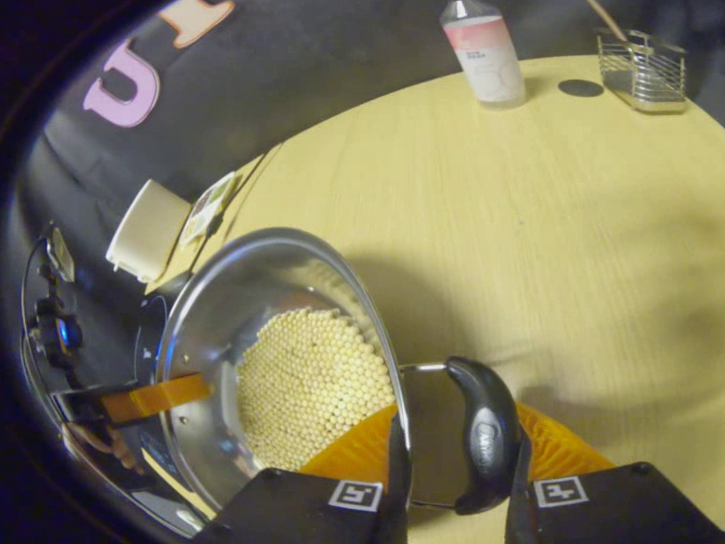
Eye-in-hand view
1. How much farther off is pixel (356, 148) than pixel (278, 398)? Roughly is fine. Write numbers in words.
fifteen centimetres
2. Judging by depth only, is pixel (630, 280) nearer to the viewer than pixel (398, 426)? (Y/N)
N
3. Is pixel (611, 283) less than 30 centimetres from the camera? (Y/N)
Y
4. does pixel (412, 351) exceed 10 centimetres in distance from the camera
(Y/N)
Y
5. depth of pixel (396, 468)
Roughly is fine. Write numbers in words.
eight centimetres
